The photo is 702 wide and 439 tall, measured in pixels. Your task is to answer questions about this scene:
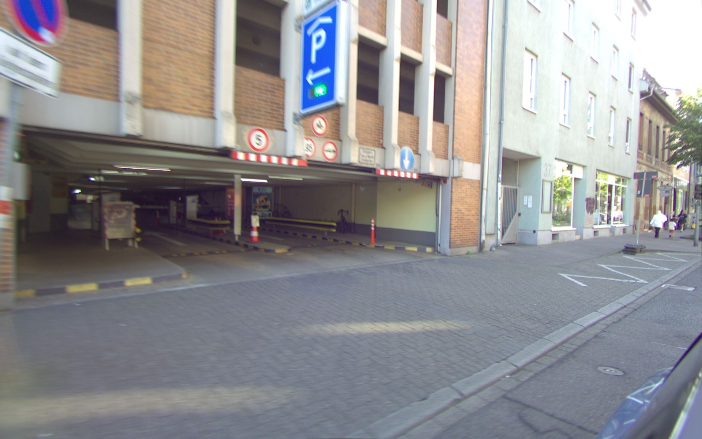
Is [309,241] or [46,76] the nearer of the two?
[46,76]

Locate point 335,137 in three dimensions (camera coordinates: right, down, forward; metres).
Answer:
(-0.22, -1.55, 7.47)

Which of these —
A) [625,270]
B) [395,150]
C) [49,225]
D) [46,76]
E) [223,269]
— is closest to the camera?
[46,76]

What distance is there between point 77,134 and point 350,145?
4.48 meters

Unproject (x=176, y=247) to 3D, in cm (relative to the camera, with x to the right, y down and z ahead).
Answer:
(-446, 81, 950)

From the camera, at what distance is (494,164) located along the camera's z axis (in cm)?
1106

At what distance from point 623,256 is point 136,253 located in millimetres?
13648

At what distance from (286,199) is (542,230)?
40.6 ft

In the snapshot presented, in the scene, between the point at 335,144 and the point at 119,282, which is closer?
the point at 119,282

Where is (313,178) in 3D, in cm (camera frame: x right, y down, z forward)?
(-140, -151, 1543)

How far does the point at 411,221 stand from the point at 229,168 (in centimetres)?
604

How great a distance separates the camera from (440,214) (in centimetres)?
1033

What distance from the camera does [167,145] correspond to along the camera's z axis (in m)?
5.71

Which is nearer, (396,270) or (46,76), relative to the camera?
(46,76)

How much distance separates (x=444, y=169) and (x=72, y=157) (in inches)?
372

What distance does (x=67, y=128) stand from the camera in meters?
4.87

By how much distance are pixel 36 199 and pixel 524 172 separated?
17.5m

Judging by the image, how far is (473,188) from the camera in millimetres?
10664

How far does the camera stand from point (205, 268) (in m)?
6.75

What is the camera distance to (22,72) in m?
2.67

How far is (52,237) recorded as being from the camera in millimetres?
10410

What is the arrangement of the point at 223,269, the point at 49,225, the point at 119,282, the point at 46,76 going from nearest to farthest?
1. the point at 46,76
2. the point at 119,282
3. the point at 223,269
4. the point at 49,225

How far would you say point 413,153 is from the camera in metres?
8.98
